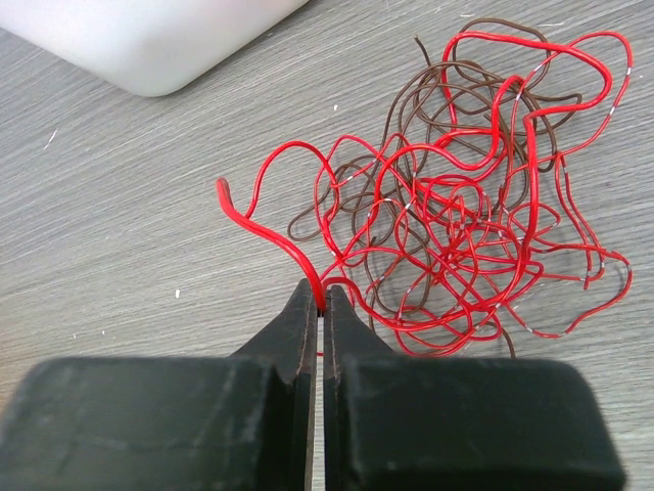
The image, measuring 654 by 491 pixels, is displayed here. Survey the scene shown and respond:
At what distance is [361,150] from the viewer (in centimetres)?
25.1

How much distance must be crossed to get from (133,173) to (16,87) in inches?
9.24

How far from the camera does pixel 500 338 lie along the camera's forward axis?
0.661ft

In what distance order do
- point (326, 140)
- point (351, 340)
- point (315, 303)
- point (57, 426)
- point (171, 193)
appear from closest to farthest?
point (57, 426) → point (351, 340) → point (315, 303) → point (326, 140) → point (171, 193)

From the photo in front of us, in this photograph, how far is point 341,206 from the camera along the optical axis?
0.249m

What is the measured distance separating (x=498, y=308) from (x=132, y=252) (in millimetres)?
270

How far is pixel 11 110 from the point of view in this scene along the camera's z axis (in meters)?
0.431

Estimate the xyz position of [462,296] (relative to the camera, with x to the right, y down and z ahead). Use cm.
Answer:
(7.0, 2.7, 20.9)

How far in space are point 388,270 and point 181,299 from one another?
155mm

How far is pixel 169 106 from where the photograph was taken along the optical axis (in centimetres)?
33.0

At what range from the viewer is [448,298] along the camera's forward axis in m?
0.215

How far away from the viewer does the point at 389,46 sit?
25.6 centimetres

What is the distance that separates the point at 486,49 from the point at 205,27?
0.180 m

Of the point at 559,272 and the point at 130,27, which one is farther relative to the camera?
the point at 130,27

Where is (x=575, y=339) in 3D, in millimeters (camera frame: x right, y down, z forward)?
(117, 44, 188)

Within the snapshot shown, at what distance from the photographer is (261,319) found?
0.259 meters

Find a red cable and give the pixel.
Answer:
[266, 230]

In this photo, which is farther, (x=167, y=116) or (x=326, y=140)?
(x=167, y=116)
